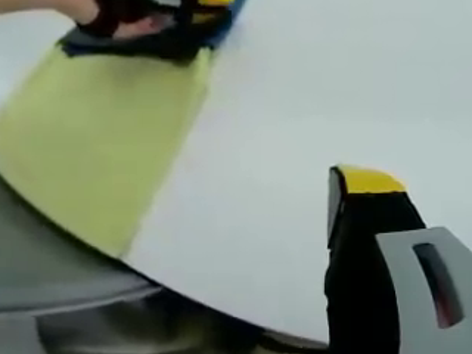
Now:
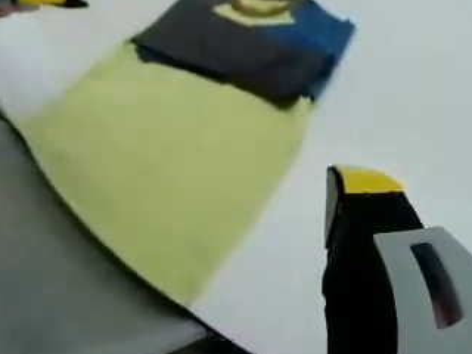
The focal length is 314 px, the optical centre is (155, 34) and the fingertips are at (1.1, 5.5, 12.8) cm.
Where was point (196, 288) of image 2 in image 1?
[127, 242]
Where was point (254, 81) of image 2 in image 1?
[162, 51]
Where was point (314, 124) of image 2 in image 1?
[219, 80]
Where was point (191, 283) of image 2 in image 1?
[121, 238]
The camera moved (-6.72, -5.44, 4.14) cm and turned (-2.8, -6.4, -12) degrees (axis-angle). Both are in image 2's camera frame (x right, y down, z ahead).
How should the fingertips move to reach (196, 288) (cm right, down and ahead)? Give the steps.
Match in image 1: (127, 242)
Lens distortion: too large to triangulate
Depth by eye ≈ 19.4 cm
Right of the camera ≈ 3.4 cm
Down from the camera ≈ 20.9 cm
Offset = (right, down, depth) − fingertips = (3.4, 20.9, 19.4) − (1.1, 5.5, 12.8) = (2.3, 15.4, 6.6) cm
If I closed now, would that point be between the fingertips? no
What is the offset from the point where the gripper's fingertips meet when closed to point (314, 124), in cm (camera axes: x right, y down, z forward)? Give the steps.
Match in image 1: (219, 80)
Lens distortion: too large to triangulate
Depth by eye ≈ 28.7 cm
Right of the camera ≈ 16.6 cm
Down from the camera ≈ 9.4 cm
Offset = (right, down, depth) − fingertips = (16.6, 9.4, 28.7) − (1.1, 5.5, 12.8) = (15.5, 3.9, 15.9) cm
If I closed now, would that point be between the fingertips? no
